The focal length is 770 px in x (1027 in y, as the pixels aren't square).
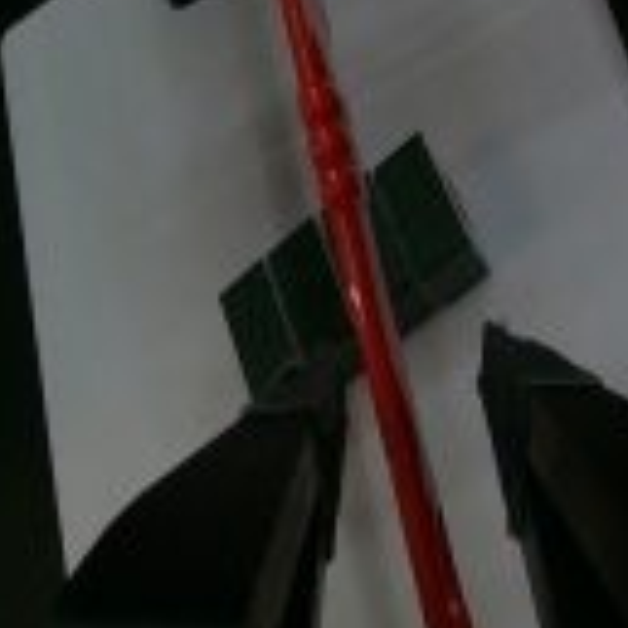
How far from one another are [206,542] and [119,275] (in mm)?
256

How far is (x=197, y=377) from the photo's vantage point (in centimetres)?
30.0

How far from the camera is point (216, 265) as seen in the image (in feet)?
1.011

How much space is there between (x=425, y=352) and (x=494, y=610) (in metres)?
0.067

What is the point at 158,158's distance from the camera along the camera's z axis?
0.335 meters

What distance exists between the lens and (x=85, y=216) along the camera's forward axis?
34.4cm

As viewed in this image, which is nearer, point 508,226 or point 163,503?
point 163,503

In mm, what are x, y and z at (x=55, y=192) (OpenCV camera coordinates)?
(-117, -42, 355)

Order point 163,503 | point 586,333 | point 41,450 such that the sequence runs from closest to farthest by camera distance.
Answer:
point 163,503, point 586,333, point 41,450

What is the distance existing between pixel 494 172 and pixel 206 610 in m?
0.214

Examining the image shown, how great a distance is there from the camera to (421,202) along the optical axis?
9.46 inches

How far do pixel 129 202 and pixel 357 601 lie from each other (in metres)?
0.163

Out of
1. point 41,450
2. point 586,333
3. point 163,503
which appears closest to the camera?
point 163,503

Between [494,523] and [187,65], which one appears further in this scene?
[187,65]

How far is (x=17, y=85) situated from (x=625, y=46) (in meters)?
0.283

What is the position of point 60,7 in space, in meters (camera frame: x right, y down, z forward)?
(-0.124, -0.113, 0.381)

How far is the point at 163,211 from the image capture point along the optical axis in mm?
326

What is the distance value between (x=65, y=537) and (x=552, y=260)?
0.204 metres

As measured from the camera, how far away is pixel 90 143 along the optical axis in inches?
13.91

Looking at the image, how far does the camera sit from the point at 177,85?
0.339 meters

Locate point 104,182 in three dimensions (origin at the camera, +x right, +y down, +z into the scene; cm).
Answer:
(-9.2, -4.4, 34.4)

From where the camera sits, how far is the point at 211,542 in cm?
8.4

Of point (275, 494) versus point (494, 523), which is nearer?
point (275, 494)
